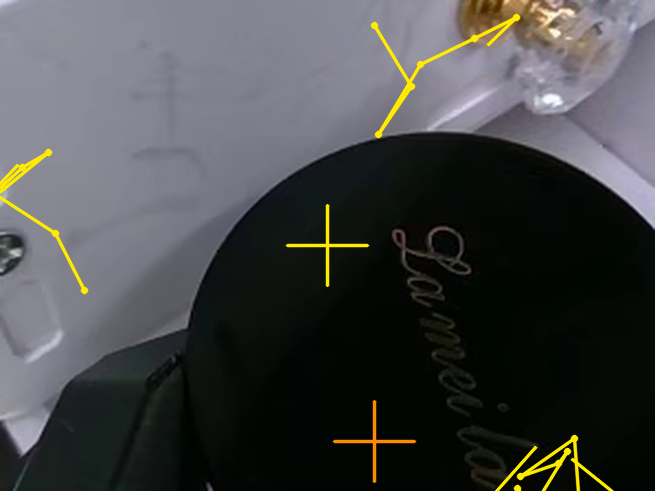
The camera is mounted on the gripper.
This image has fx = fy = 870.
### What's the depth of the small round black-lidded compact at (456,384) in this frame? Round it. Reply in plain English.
Around 8 centimetres.

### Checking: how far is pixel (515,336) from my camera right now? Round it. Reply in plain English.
The depth is 8 centimetres.

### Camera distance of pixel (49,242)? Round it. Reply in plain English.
I'd say 9 centimetres.

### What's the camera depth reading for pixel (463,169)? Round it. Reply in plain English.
9 centimetres, roughly.

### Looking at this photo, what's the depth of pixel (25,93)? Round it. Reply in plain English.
Close to 8 centimetres.

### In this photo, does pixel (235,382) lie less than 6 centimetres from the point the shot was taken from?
No

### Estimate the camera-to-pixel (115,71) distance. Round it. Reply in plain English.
8 centimetres or so.

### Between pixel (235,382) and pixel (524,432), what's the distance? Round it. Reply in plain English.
Roughly 3 centimetres.

